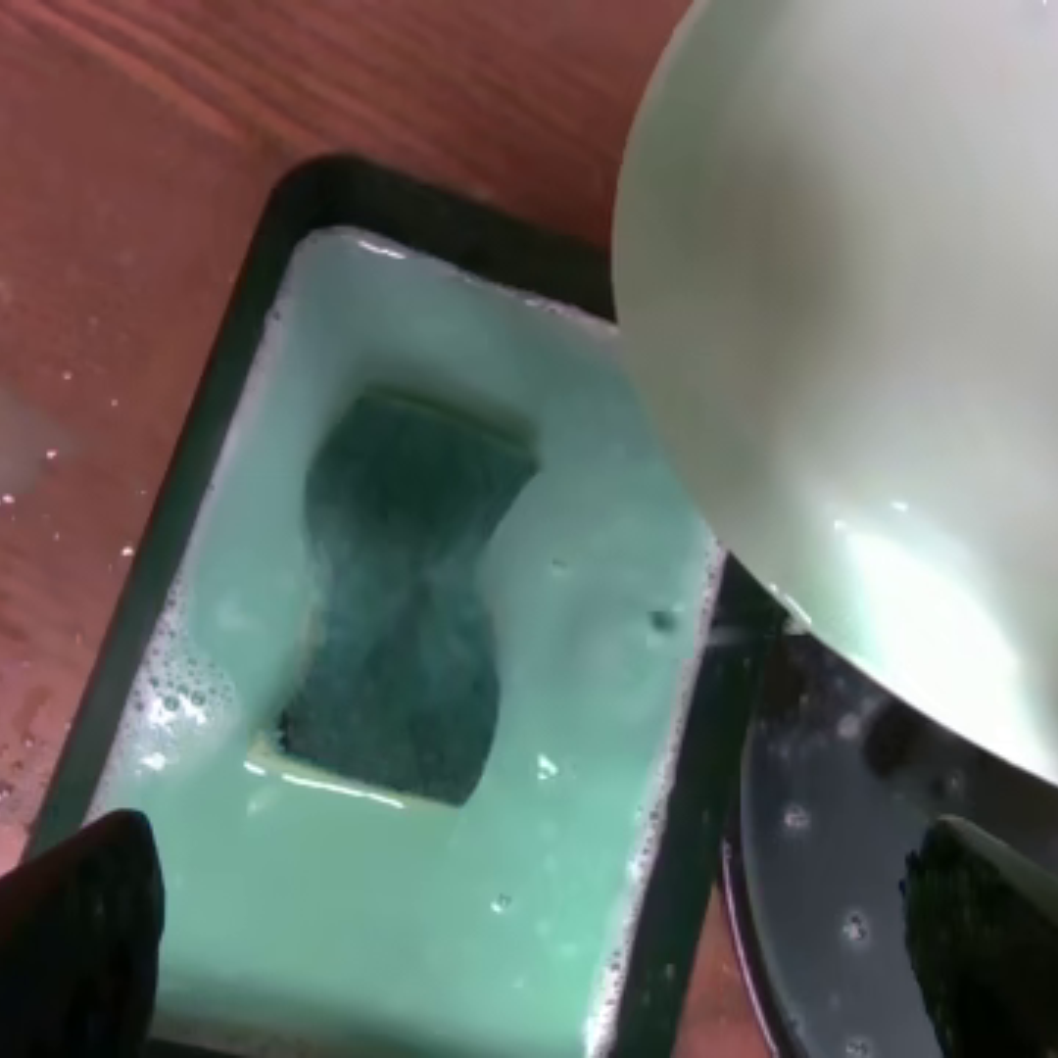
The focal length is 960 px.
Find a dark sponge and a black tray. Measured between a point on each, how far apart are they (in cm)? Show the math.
Dark sponge: pixel (412, 603), depth ~ 30.5 cm
Black tray: pixel (883, 927), depth ~ 33.2 cm
Offset across the image ~ 19.8 cm
Depth offset = 33.2 - 30.5 = 2.7 cm
Total distance = sqrt(offset across the image**2 + depth offset**2) = sqrt(19.8**2 + 2.7**2) = 20.0 cm
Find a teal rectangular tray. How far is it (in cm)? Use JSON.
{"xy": [210, 439], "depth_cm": 29.8}
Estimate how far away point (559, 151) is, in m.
0.349
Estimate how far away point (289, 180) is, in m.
0.293
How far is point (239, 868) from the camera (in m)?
0.284
